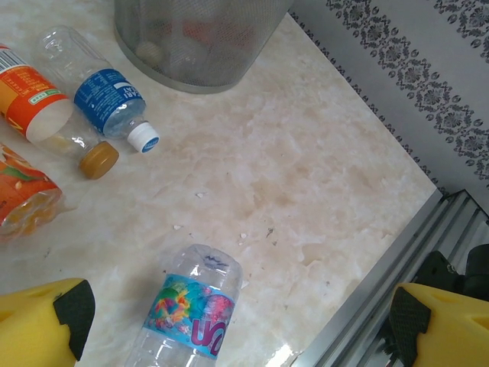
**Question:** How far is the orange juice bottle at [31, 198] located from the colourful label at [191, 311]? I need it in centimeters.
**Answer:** 15.8 cm

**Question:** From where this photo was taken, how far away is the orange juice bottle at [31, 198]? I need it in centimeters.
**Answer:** 24.1 cm

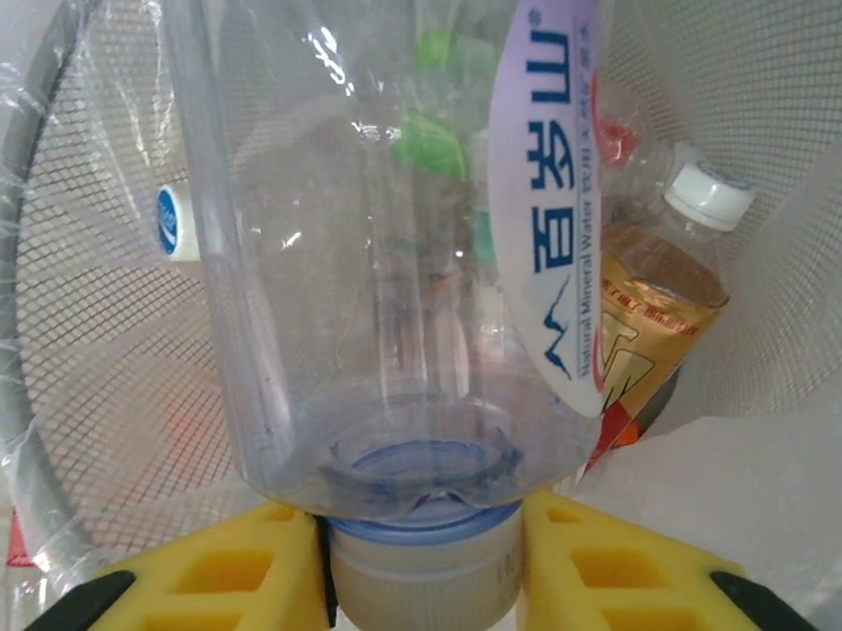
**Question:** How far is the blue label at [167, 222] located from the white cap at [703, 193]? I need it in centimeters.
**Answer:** 20.7 cm

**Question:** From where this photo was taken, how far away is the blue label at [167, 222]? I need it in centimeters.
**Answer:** 18.8 cm

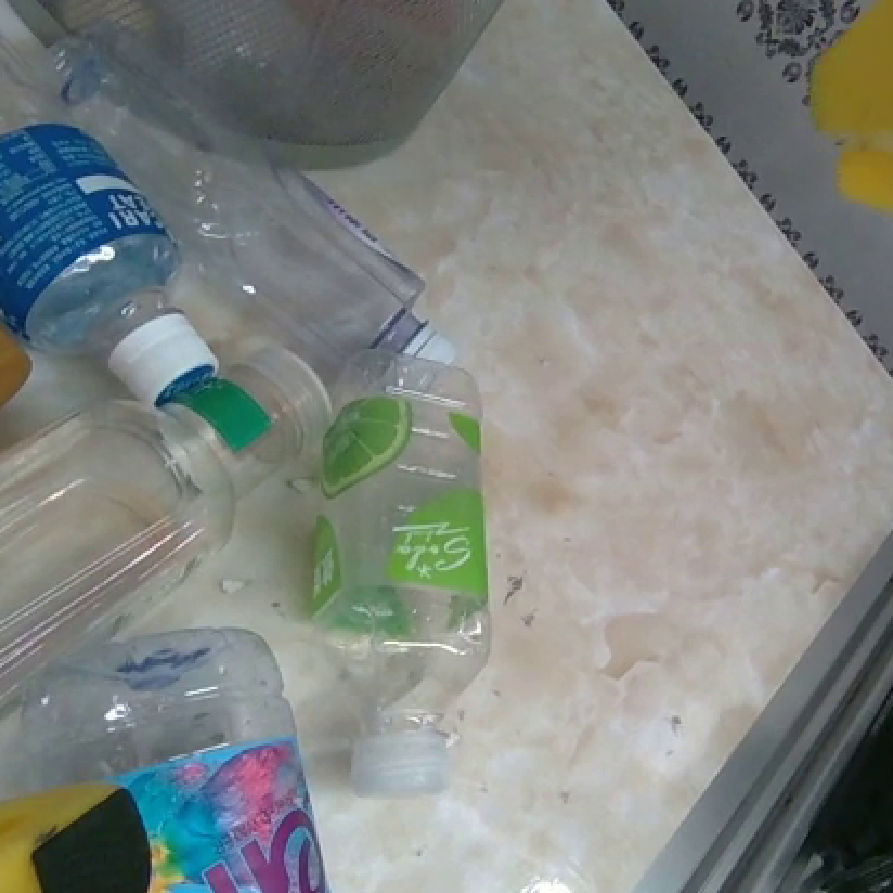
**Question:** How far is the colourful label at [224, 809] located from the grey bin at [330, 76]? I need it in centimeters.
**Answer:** 30.1 cm

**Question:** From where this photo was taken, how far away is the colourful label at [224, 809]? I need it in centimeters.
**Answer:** 21.7 cm

